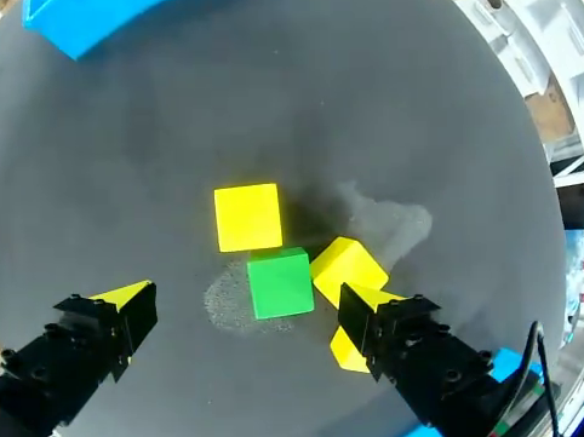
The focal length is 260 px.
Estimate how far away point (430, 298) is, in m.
0.133
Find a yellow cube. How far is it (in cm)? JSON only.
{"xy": [246, 210], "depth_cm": 11.7}
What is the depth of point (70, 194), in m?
0.153
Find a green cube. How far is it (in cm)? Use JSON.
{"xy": [279, 276], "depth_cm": 11.3}
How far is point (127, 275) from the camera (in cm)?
14.6
